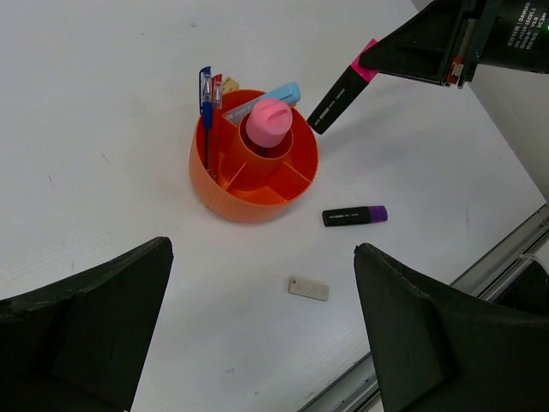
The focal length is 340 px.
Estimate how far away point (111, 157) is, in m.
0.418
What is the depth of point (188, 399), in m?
0.363
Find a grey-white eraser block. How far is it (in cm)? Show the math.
Position in the image: (300, 287)
Edges: (289, 284), (329, 292)
Size in pixels = sqrt((329 - 289)^2 + (292 - 284)^2) = 41 px
True size ≈ 5.6 cm
Distance from the camera = focal length * true size / size in pixels = 340 * 5.6 / 41 = 46.4 cm
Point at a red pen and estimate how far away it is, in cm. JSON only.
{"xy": [218, 81], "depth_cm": 36.1}
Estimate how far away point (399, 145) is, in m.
0.593
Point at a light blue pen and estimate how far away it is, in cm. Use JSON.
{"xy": [288, 93], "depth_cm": 37.3}
